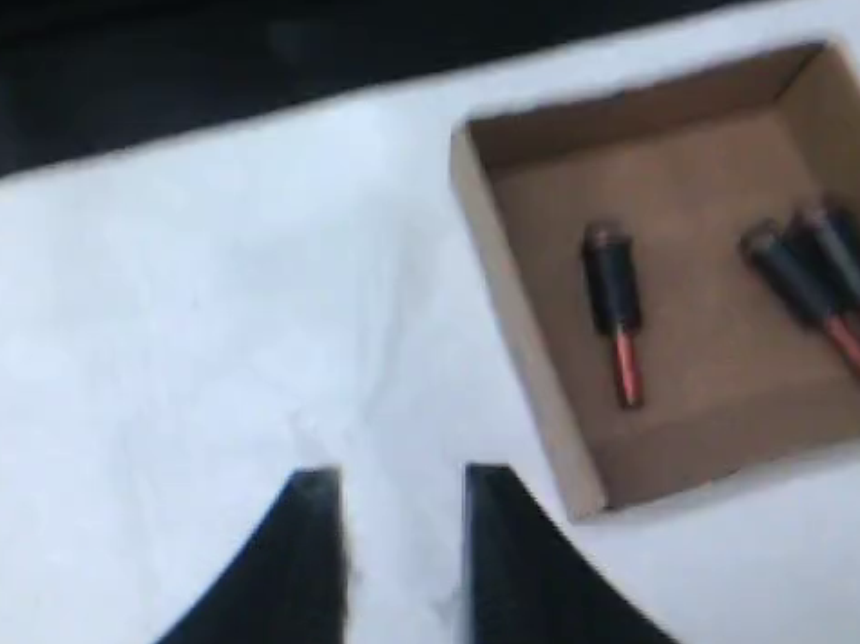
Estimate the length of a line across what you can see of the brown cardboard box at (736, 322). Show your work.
True size ≈ 13.7 cm
Edges: (670, 79), (774, 458)
Apparent size = √((774 - 670)² + (458 - 79)²) = 393 px
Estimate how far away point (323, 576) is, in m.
0.09
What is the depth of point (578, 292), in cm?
33.0
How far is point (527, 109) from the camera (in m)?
0.31
